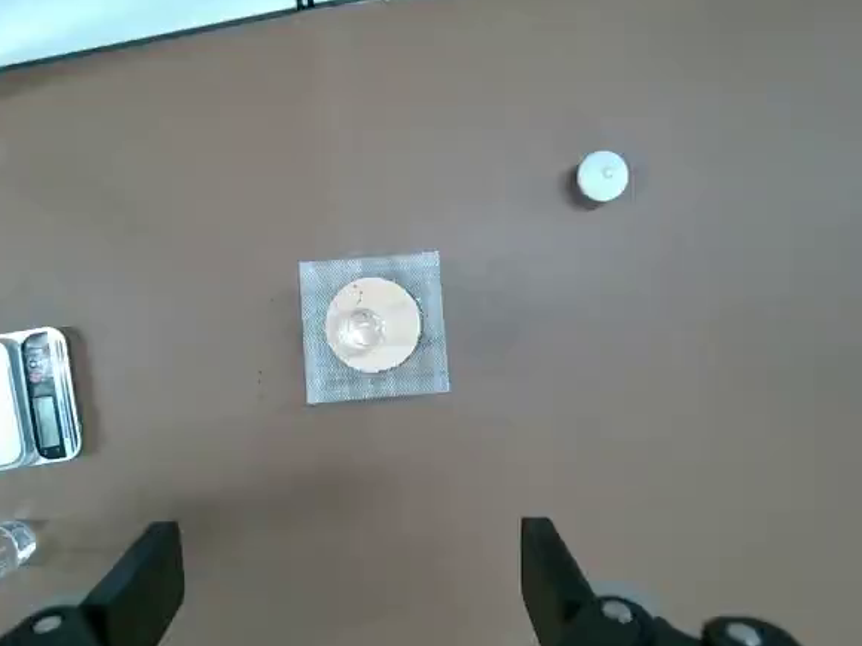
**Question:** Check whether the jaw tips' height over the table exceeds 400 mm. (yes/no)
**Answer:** Yes

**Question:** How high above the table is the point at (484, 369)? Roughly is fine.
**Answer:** 0 mm

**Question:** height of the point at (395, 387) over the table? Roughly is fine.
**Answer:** 122 mm

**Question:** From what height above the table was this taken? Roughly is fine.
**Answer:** 632 mm

